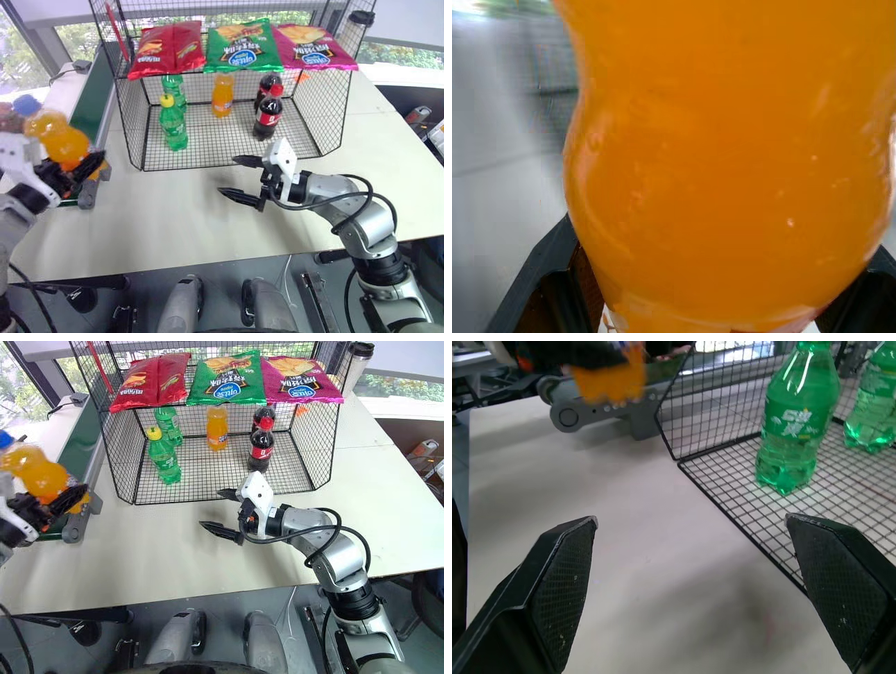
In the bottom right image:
Query: What depth does the camera see the spot at pixel (x=580, y=542) at? Answer in meters.
Result: 0.084
Query: Checking: how far is the spot at pixel (x=854, y=416) from my camera right now? Answer in meters.
Result: 0.342
Query: Do you think the spot at pixel (x=520, y=490) or the spot at pixel (x=635, y=645) is closer to the camera?
Result: spot at pixel (x=635, y=645)
